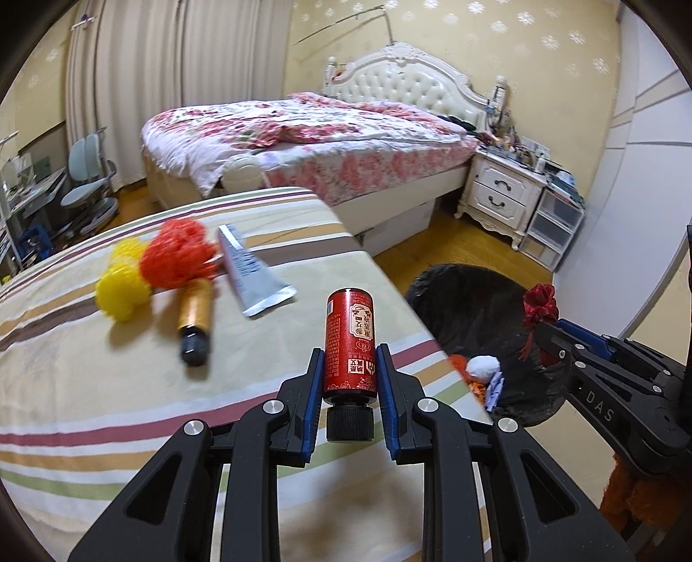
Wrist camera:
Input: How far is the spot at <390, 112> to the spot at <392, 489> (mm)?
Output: My estimate is 2038 mm.
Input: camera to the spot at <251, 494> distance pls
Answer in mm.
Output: The spot at <251, 494> sits about 44 mm away.
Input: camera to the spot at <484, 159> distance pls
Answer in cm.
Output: I'd say 143.3 cm.
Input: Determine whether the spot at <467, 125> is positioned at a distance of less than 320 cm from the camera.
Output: Yes
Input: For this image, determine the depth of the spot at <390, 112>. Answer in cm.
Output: 158.0 cm, roughly.
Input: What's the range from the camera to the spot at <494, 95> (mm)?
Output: Its depth is about 1361 mm.
